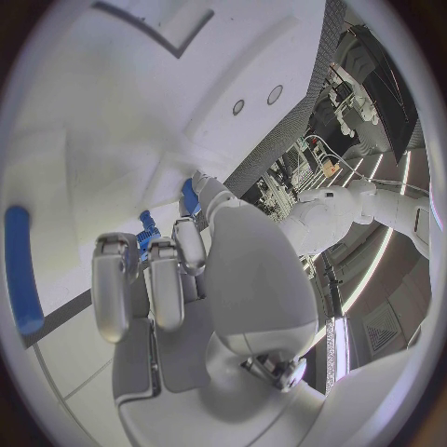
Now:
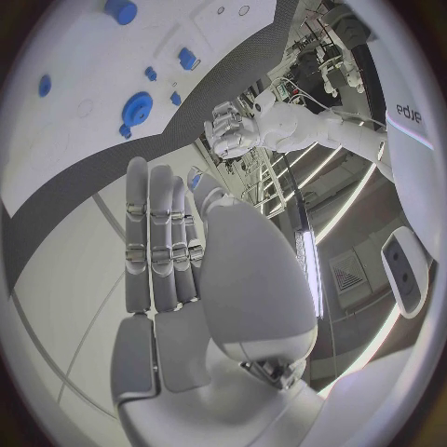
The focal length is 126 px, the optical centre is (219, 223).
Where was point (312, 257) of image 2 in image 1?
[343, 347]
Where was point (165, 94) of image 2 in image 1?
[176, 214]
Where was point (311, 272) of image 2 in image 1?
[340, 364]
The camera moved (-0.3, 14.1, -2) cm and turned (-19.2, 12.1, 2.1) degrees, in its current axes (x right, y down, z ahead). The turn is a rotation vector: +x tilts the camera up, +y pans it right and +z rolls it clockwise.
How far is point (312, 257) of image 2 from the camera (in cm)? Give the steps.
In image 1: (343, 347)
Lens distortion: too large to triangulate
Depth by eye ~ 52.0 cm
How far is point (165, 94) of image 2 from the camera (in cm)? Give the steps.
In image 1: (176, 214)
Lens distortion: too large to triangulate
Depth by eye ~ 19.5 cm
